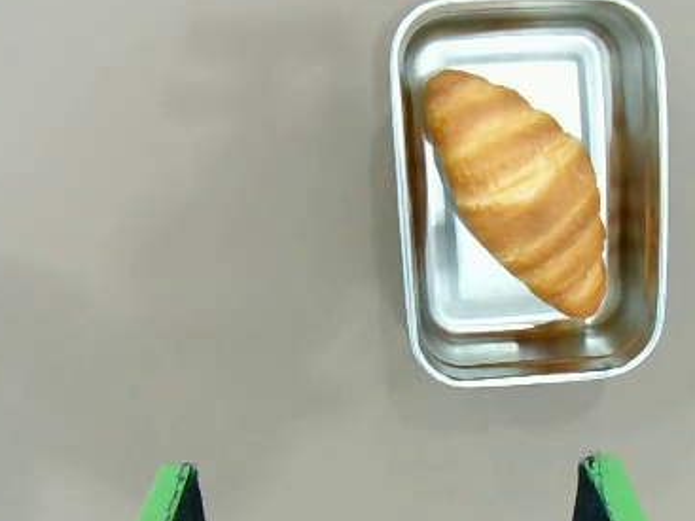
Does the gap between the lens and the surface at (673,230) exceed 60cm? no
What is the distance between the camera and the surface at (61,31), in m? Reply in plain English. The estimated depth of the surface at (61,31) from the camera is 0.355m.
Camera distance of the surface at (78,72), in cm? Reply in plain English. Seen from the camera, the surface at (78,72) lies at a depth of 36.0cm.
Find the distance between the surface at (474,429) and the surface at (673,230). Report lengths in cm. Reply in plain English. The real-world distance between the surface at (474,429) and the surface at (673,230) is approximately 16.3cm.
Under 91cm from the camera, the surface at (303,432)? yes
